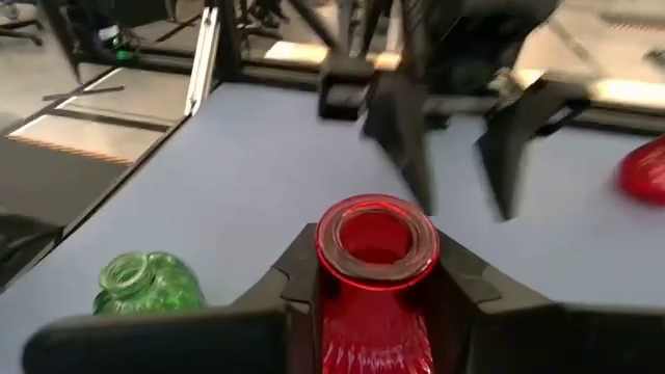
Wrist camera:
1. Estimate depth: pixel x=74, y=261. (in cm) Answer in a sentence.
I'd estimate 28.3 cm.
2. Say how much deeper pixel x=582, y=248 sits than pixel x=533, y=118. (in cm) Tell me briefly.
Approximately 10.4 cm.
3. dist pixel x=34, y=230 to pixel x=474, y=41 in cm? Tell me briefly.
Just about 38.1 cm.
4. From this vantage point, how far off is pixel x=474, y=41 in cm? Tell me briefly.
20.4 cm or so.
5. Between pixel x=360, y=289 and pixel x=124, y=191, what's closest to the camera? Tell me briefly.
pixel x=360, y=289
